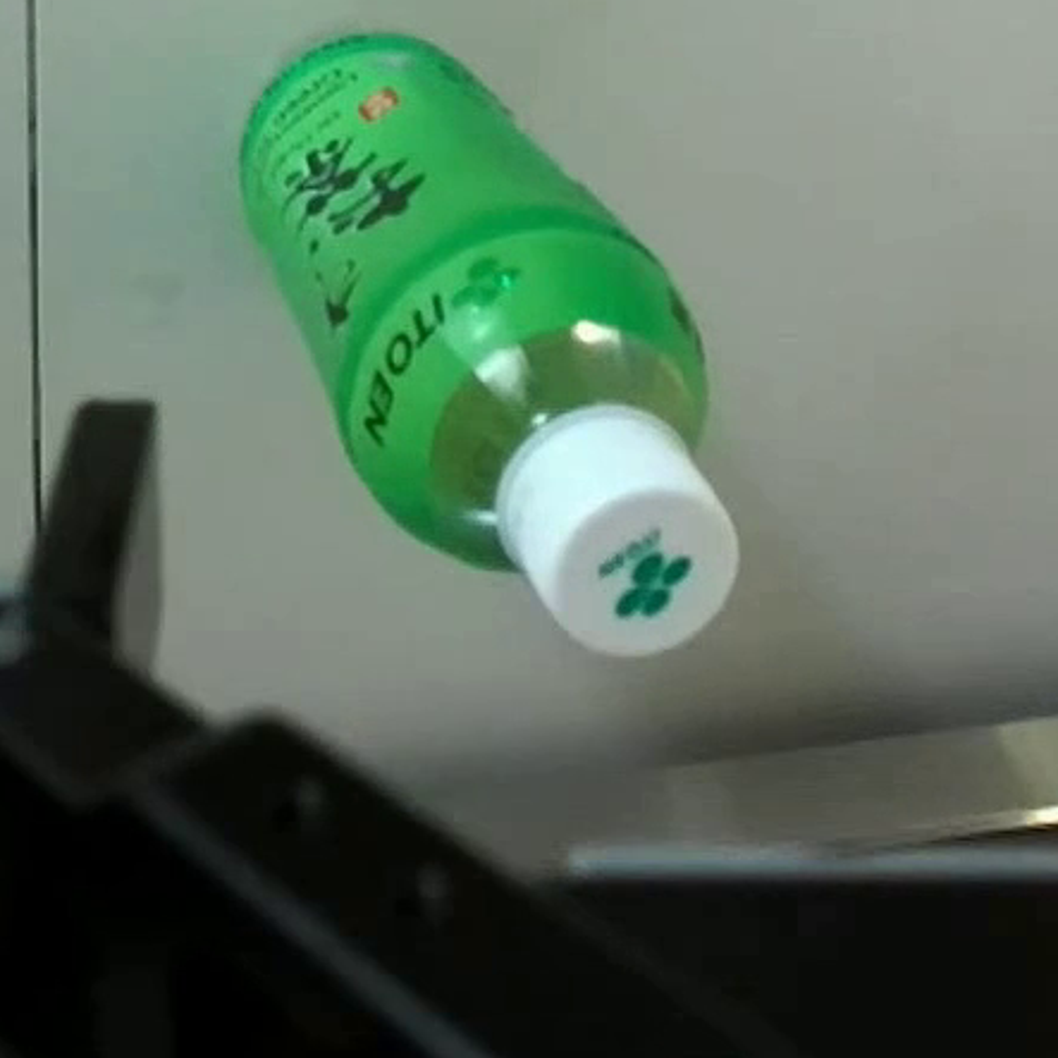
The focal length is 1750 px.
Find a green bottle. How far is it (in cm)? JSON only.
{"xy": [486, 306], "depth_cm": 30.0}
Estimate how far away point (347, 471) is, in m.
0.488
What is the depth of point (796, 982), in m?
0.087
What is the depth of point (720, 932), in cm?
9.0
